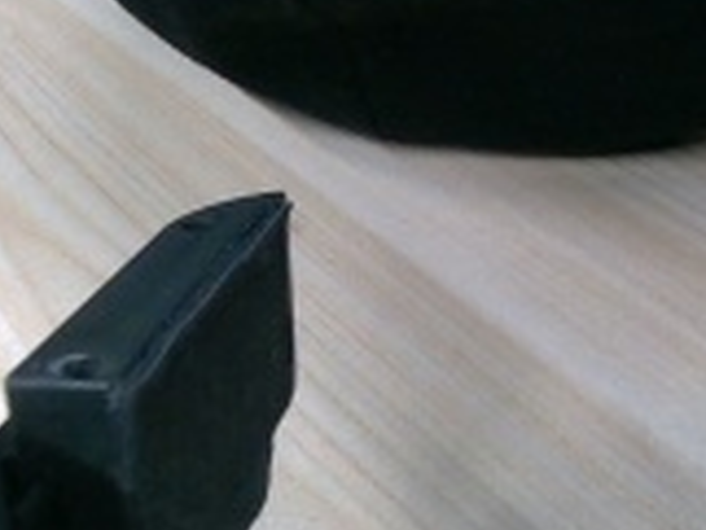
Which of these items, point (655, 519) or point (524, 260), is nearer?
point (655, 519)

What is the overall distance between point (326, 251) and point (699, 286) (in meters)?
0.059

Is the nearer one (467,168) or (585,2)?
(585,2)

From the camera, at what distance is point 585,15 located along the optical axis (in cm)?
11.8

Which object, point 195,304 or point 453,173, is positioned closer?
point 195,304

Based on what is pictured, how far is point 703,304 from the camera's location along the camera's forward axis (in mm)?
131

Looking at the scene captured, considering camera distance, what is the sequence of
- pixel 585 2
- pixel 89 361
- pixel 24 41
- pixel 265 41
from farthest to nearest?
pixel 24 41
pixel 265 41
pixel 585 2
pixel 89 361

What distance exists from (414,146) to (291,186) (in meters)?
0.022

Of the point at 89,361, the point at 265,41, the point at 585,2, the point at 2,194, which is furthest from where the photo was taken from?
the point at 2,194

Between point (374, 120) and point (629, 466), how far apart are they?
0.225 feet

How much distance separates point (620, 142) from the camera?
0.146 m

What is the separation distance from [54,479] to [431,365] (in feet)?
0.256

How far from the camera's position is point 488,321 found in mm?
141

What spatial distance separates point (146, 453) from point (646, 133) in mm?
100

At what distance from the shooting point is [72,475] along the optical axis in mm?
68

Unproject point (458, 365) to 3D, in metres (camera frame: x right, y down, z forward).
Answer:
(0.016, 0.014, 0.139)

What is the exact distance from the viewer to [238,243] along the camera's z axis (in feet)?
0.277

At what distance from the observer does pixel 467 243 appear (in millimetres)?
149

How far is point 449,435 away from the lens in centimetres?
13.3

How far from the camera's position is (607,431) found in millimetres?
127

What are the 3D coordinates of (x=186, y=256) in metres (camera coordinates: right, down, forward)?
(-0.013, -0.001, 0.082)

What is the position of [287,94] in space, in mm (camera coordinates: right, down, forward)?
(-10, -28, 159)

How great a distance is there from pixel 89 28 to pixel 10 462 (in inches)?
6.10
